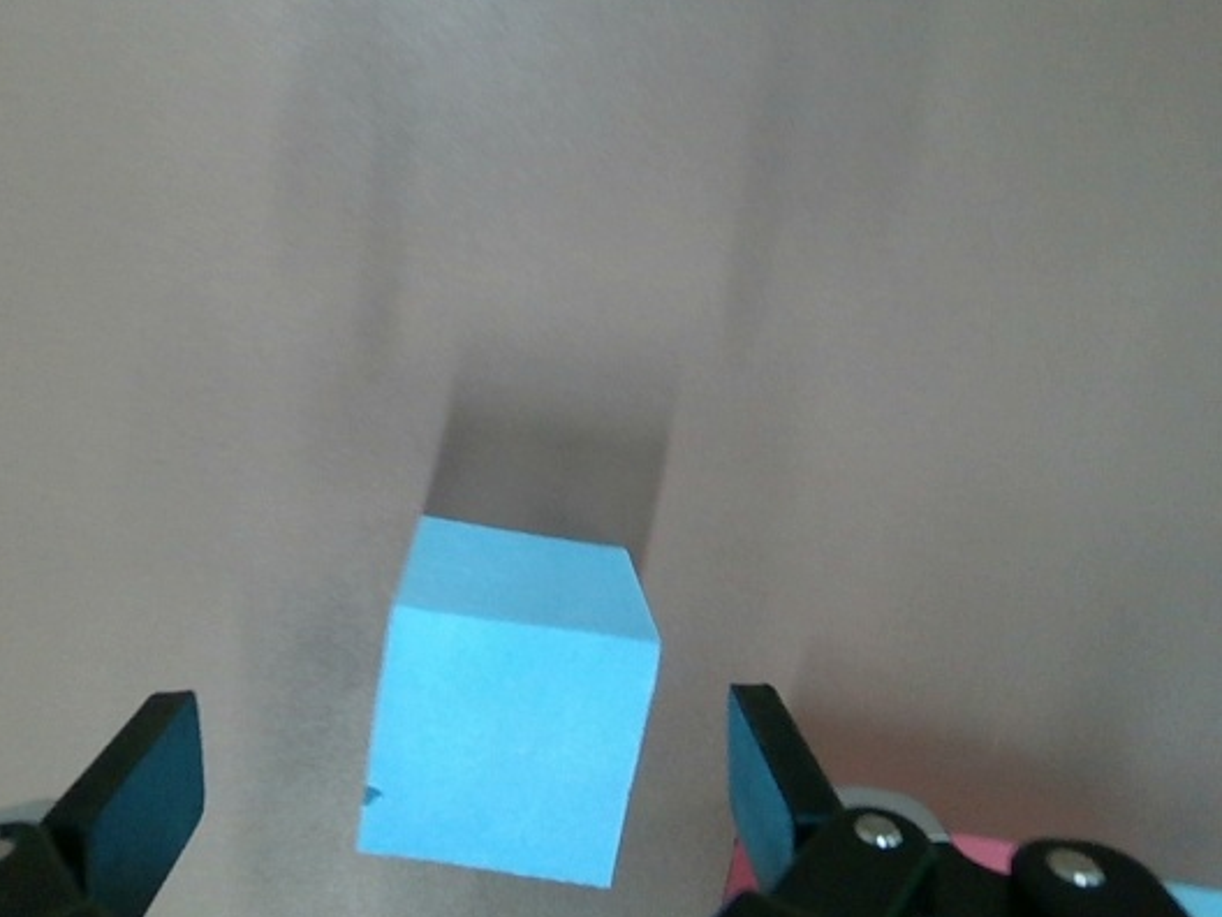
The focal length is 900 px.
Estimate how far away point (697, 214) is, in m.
0.236
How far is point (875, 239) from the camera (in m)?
0.238
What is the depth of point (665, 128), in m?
0.232
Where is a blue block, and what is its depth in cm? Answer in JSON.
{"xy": [521, 642], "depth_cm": 19.6}
